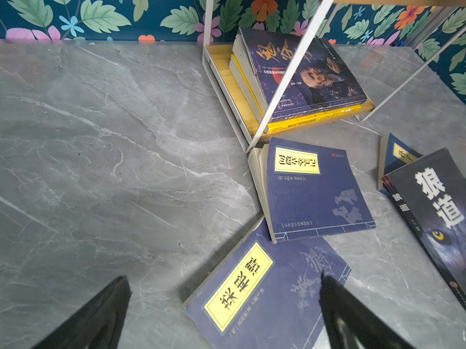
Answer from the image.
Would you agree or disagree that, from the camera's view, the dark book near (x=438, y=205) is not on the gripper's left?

Agree.

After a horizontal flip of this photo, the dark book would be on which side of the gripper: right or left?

Left.

